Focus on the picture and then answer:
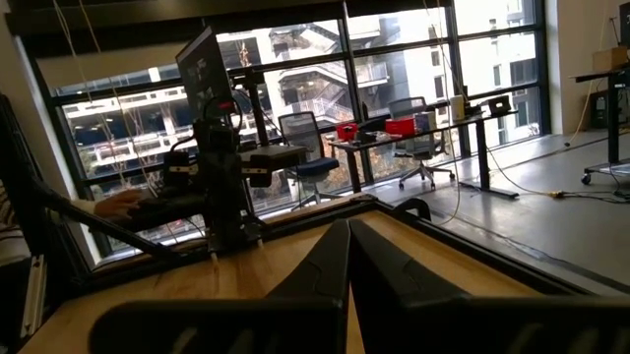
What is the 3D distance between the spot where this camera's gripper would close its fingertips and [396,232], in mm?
615

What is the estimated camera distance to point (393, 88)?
13.806 ft

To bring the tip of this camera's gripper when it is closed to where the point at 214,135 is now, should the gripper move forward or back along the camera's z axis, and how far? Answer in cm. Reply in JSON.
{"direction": "forward", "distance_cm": 51.6}

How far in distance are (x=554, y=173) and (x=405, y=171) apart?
5.592ft

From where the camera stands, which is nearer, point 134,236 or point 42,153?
point 134,236

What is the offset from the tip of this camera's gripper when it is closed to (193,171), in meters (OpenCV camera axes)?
(-0.241, -0.030, 0.471)

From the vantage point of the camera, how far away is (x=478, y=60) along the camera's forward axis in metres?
4.570

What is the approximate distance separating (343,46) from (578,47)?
3620 mm

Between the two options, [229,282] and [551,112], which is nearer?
[229,282]

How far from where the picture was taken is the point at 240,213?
76.7 cm

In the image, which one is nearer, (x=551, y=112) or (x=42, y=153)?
(x=42, y=153)

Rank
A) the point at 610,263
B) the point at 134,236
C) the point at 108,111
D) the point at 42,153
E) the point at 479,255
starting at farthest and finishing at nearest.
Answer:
the point at 108,111, the point at 42,153, the point at 610,263, the point at 134,236, the point at 479,255

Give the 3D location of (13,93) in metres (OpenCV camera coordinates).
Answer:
(-2.758, -0.752, 2.847)

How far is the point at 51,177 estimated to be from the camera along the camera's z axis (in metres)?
3.019

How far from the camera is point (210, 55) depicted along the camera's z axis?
121.2 centimetres

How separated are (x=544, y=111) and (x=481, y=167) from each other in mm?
2467

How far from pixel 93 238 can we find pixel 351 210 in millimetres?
3520

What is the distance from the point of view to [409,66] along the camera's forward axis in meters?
4.236

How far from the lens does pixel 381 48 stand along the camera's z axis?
407.8 cm

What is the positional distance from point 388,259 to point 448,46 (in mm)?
5004

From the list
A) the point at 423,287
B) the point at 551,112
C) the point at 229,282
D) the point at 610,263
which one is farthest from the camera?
the point at 551,112

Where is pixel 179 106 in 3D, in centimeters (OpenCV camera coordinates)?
(-154.0, -77.8, 348.8)

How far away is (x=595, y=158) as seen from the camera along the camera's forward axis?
12.785ft

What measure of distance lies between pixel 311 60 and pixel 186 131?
5.470ft

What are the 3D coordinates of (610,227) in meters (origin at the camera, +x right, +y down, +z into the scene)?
(2.167, 0.374, 2.361)

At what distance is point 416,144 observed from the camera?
3793mm

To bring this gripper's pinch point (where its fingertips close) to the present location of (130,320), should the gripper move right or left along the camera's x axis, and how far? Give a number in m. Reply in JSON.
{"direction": "left", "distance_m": 0.032}
